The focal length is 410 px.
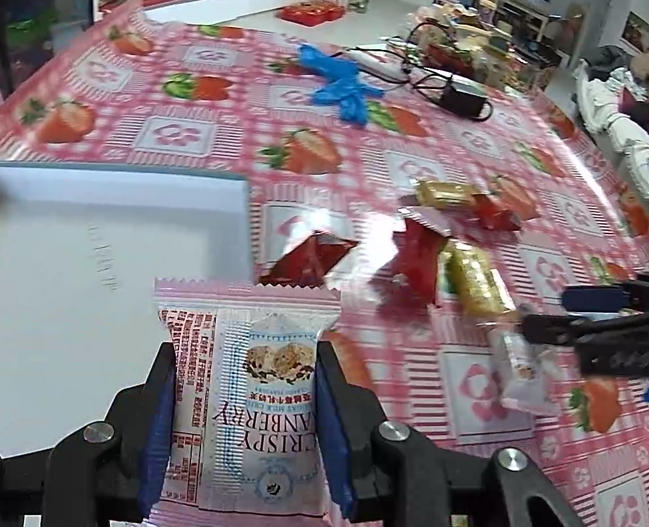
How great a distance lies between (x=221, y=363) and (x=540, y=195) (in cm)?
49.2

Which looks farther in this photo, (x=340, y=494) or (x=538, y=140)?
(x=538, y=140)

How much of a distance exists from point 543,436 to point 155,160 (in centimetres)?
38.3

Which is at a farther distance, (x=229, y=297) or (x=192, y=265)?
(x=192, y=265)

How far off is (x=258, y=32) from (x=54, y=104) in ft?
1.358

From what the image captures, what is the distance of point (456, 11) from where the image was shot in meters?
1.514

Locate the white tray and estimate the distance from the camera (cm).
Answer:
(55,264), 22.5 cm

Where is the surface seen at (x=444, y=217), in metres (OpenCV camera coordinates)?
(0.116, -0.042, 0.376)

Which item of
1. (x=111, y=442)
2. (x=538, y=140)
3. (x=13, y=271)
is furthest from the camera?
(x=538, y=140)

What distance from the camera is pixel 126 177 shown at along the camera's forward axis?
0.262 m

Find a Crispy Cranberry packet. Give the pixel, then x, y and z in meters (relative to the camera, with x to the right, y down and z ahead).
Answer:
(248, 397), at (-0.019, 0.035, 0.102)

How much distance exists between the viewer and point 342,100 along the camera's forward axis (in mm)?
482

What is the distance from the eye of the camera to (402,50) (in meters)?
1.412

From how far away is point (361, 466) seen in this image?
0.073m

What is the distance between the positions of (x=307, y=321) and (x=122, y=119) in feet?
1.170

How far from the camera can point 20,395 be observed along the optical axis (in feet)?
0.544

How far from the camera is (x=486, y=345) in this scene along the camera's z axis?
28.5cm

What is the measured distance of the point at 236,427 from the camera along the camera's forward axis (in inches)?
3.83

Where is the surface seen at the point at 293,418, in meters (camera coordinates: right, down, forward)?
(-0.007, 0.040, 0.101)
